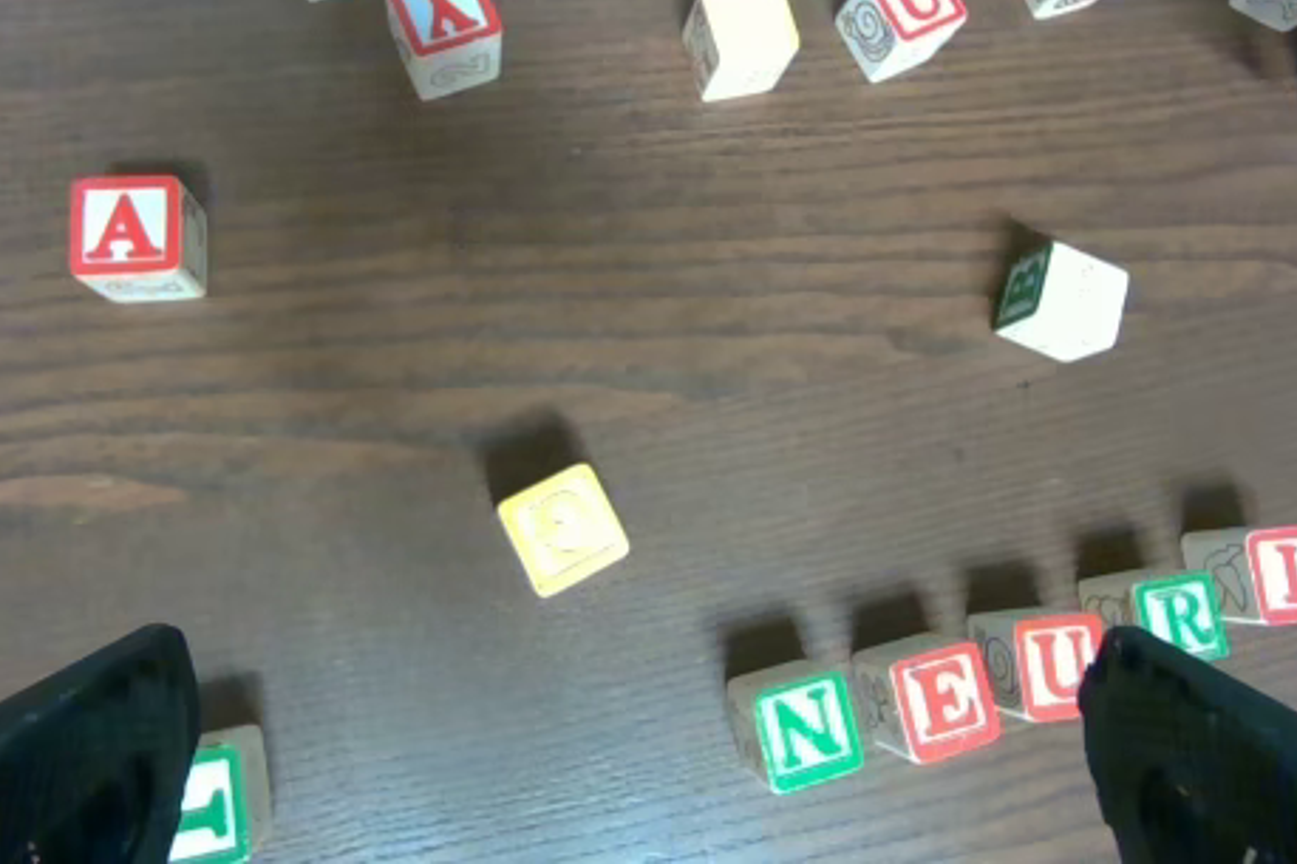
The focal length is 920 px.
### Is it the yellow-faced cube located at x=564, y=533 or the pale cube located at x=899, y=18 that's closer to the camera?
The yellow-faced cube.

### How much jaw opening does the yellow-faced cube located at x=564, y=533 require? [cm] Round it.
3 cm.

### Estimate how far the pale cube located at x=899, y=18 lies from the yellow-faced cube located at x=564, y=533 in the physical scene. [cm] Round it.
21 cm.

